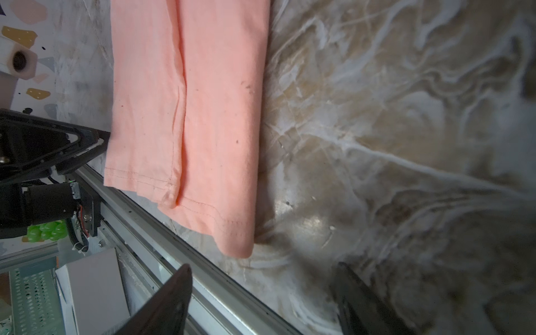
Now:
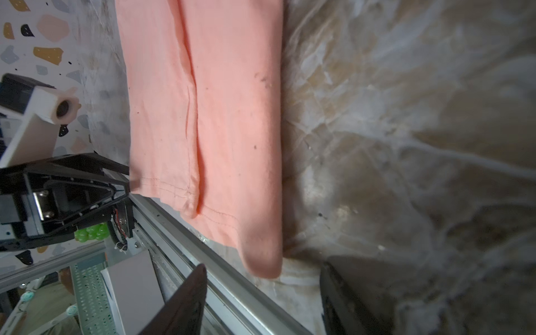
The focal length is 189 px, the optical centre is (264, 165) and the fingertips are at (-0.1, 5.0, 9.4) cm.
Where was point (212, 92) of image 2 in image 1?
[201, 93]
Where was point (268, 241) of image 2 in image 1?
[242, 223]
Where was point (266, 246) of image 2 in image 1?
[241, 231]
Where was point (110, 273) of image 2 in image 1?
[69, 270]
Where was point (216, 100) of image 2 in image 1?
[205, 101]
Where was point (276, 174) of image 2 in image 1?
[253, 165]
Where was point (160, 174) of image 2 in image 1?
[139, 167]
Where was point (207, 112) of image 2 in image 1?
[195, 110]
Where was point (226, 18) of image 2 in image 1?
[220, 34]
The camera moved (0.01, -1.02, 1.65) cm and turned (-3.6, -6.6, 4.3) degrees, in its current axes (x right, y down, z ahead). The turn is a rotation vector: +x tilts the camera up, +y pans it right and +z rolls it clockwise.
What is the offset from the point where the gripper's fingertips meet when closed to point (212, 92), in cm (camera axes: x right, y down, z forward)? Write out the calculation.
Same point in image 1: (201, 93)
Lens distortion: small
Corrected for the turn = (201, 93) rotated by (3.6, 6.6, -4.3) degrees = (218, 86)
Disparity in x = 218 - 212 = 6 px, too small to triangulate
Depth by eye: about 11.7 cm
Right of the camera: about -3.2 cm
Down from the camera: about -4.3 cm
From the fingertips = (right, down, depth) - fingertips = (-3.2, -4.3, 11.7) - (-0.1, 5.0, 9.4) = (-3.1, -9.3, 2.3) cm
Between the fingers? no
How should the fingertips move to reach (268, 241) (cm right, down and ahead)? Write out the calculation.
Same point in image 1: (242, 223)
Lens distortion: small
Corrected for the turn = (242, 223) rotated by (3.6, 6.6, -4.3) degrees = (268, 211)
Disparity in y = 211 - 241 = -30 px
Pixels from centre = 211 - 165 = 46 px
Depth = (focal length * move down - pixels from centre * move ahead) / disparity = (189 * (-1.02) - 46 * 1.65) / (-30) = (-192.78 - 75.9) / (-30) = -268.68 / (-30) = 9.0 cm
Right of the camera: about 0.2 cm
Down from the camera: about 3.4 cm
From the fingertips = (right, down, depth) - fingertips = (0.2, 3.4, 9.0) - (-0.1, 5.0, 9.4) = (0.3, -1.6, -0.4) cm
Between the fingers? maybe
